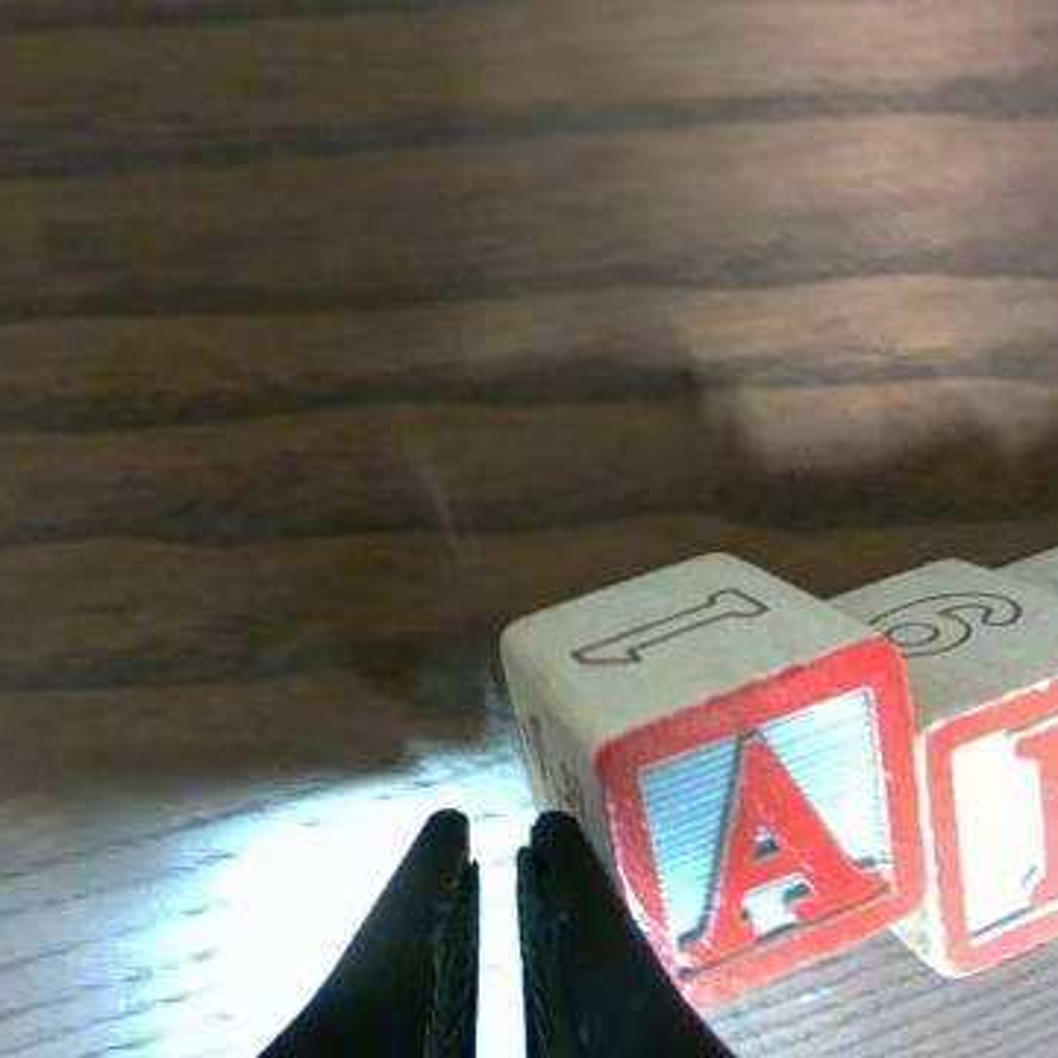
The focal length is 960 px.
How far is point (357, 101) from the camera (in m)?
0.09
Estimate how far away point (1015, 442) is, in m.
0.12
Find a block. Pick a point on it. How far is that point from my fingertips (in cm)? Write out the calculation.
Where the fingertips would meet: at (482, 867), depth ≈ 9.5 cm
Block: at (709, 695), depth ≈ 8.2 cm
Forward = object depth - fingertip depth = 8.2 - 9.5 = -1.3 cm
Right of the fingertips ≈ 2.0 cm
Down from the fingertips ≈ -1.9 cm
Straight-line distance = √(forward² + right² + down²) = √((-1.3)² + 2.0² + (-1.9)²) = 3.0 cm
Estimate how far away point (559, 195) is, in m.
0.10
